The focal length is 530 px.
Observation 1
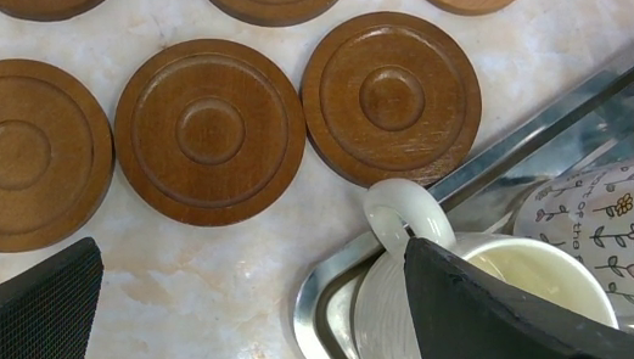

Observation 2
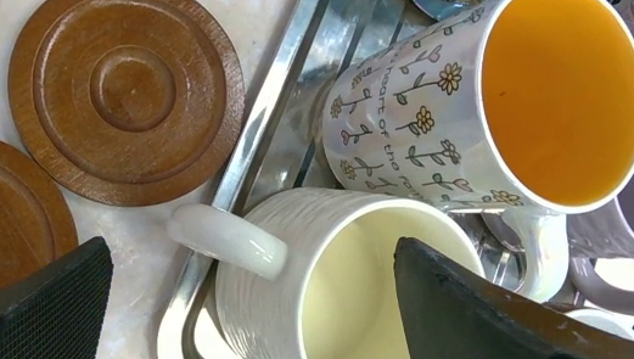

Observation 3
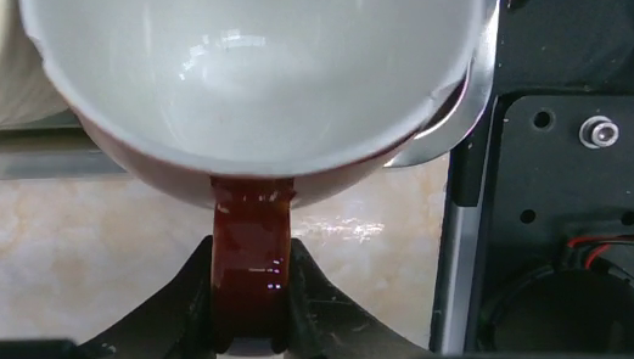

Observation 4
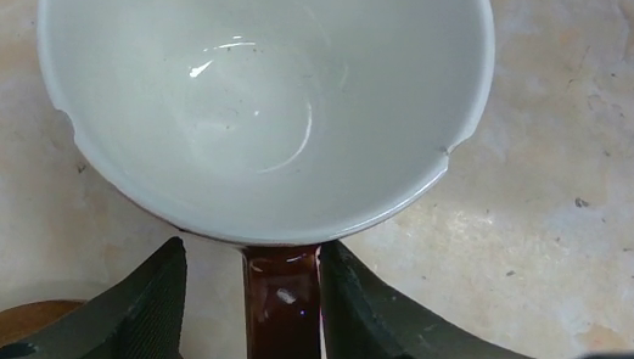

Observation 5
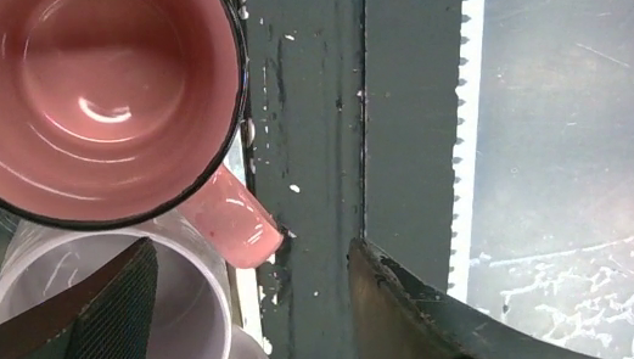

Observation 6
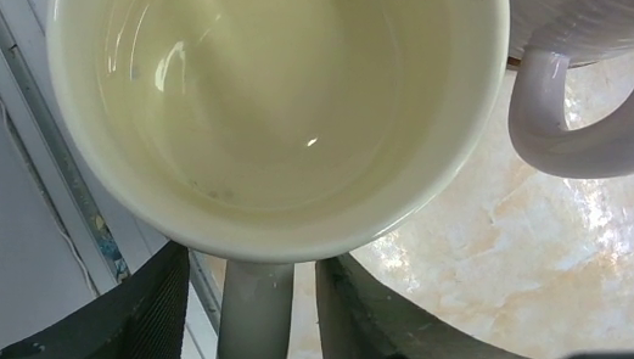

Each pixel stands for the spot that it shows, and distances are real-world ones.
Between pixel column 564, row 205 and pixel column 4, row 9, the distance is 247 millimetres.
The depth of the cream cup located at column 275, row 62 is 135 millimetres.
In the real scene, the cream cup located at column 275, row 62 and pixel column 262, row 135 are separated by 19 millimetres, point to point.
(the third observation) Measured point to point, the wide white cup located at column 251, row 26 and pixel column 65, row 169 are 109 millimetres apart.
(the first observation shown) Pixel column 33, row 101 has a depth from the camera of 279 millimetres.
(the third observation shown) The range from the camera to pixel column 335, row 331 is 84 millimetres.
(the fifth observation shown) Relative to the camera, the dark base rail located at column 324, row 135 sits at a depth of 282 millimetres.
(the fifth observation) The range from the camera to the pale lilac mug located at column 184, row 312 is 261 millimetres.
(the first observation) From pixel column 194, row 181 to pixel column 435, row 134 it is 145 millimetres.
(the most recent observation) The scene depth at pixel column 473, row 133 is 105 millimetres.
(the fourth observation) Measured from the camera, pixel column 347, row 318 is 103 millimetres away.
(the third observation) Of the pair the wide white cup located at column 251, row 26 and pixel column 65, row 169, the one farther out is pixel column 65, row 169.
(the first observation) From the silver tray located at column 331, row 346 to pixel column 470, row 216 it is 115 millimetres.
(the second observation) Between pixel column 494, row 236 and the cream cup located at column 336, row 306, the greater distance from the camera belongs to pixel column 494, row 236.
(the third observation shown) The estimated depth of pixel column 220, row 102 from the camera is 164 millimetres.
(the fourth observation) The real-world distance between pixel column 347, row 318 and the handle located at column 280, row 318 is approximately 22 millimetres.
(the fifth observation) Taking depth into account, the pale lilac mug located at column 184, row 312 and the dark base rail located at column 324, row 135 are 117 millimetres apart.
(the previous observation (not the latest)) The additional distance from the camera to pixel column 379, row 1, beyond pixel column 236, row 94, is 124 millimetres.
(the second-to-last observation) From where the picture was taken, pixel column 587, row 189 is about 338 millimetres away.
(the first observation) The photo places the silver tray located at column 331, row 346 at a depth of 297 millimetres.
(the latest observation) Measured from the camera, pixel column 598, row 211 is 218 millimetres away.
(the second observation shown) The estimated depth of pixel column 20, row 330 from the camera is 83 millimetres.
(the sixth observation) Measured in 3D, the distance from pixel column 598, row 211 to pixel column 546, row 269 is 30 millimetres.
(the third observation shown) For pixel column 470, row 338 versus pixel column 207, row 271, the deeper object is pixel column 470, row 338.
